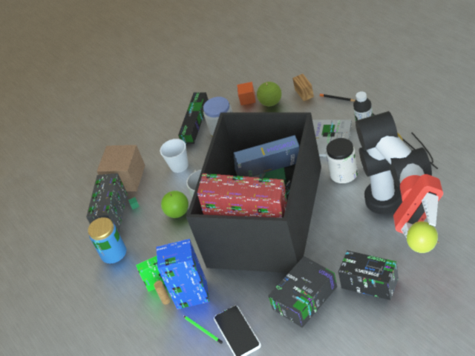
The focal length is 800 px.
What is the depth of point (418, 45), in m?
2.595
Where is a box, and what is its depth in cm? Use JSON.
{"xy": [242, 196], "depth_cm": 192.1}
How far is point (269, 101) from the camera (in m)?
2.503
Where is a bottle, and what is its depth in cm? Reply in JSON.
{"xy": [362, 106], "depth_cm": 233.0}
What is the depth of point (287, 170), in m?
2.335
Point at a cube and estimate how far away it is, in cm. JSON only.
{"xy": [246, 93], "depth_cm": 254.2}
